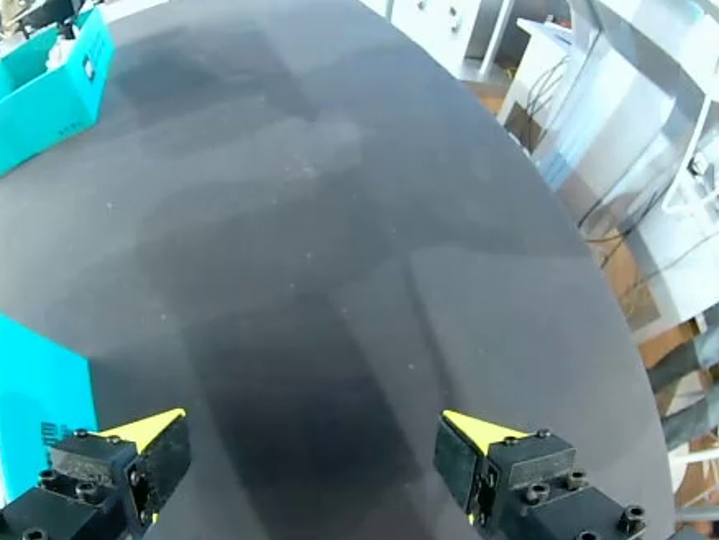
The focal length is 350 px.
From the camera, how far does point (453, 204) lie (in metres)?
0.42

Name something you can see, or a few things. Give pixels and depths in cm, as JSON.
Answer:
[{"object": "bare black table", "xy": [334, 212], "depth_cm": 38.7}]

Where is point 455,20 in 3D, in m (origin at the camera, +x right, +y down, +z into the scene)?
(0.936, -2.218, 2.441)

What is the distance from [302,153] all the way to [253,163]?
6.4 cm

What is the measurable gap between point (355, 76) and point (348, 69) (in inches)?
0.94

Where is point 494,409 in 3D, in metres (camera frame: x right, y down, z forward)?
(0.139, 0.136, 0.309)

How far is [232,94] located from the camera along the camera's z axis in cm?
47.4

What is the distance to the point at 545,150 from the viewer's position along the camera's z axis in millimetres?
754

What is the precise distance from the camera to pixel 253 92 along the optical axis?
1.571 ft

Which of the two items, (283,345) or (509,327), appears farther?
(509,327)

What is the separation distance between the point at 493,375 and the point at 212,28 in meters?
0.84

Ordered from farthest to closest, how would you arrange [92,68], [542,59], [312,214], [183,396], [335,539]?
[542,59], [92,68], [312,214], [183,396], [335,539]

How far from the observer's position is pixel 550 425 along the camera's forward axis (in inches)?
12.08

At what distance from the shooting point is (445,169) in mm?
443

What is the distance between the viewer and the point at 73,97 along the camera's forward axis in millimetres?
357

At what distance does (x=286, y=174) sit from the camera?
0.41 m

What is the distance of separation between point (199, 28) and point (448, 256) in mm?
743

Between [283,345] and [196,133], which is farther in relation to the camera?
[196,133]
